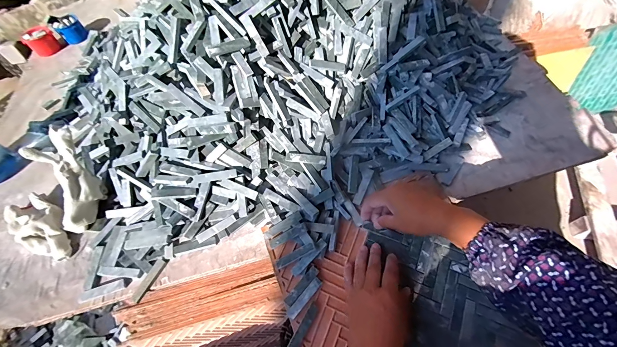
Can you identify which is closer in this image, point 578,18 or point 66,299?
point 66,299

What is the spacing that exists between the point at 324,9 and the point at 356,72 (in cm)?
11.5

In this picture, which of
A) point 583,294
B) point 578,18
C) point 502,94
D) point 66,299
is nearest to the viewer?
point 583,294

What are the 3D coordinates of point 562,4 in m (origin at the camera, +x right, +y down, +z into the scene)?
(0.755, -0.502, 0.848)

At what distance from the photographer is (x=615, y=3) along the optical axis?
0.888 meters

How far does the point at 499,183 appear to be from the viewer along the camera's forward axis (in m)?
0.466

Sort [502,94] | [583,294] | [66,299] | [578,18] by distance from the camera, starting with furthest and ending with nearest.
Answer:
[578,18], [502,94], [66,299], [583,294]

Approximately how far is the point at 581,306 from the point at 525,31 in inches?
36.07

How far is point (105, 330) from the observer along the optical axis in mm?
686

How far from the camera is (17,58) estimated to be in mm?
886

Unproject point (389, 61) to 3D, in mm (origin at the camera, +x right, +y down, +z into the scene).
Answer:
(135, -186, 474)

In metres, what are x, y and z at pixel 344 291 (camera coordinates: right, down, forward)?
(0.051, 0.168, 0.406)

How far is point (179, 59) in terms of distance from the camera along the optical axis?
1.401ft

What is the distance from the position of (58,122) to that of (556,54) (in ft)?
4.106

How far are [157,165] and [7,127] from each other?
355 mm

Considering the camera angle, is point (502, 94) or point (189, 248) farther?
point (502, 94)

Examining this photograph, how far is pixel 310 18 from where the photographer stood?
1.510 feet

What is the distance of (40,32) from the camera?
650 millimetres

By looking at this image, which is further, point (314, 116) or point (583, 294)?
point (314, 116)

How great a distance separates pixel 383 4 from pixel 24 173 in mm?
675

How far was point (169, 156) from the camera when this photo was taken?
443mm

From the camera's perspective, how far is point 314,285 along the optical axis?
1.327 feet

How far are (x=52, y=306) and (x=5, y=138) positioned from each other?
0.352 meters
